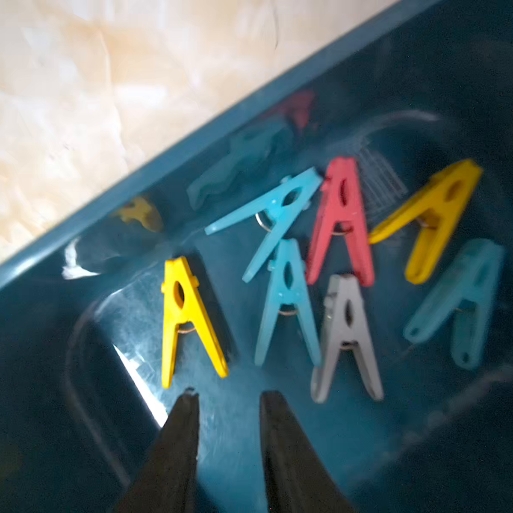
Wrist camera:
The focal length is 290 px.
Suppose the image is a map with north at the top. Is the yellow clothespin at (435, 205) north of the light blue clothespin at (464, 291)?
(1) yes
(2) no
1
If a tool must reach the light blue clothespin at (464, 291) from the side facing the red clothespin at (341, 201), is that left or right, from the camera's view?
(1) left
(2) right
1
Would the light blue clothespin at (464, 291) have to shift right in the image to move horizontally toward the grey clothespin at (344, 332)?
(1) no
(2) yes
1
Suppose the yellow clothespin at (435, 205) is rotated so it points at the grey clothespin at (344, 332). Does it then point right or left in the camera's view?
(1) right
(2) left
2
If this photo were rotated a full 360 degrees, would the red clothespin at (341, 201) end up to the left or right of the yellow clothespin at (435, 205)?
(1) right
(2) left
2
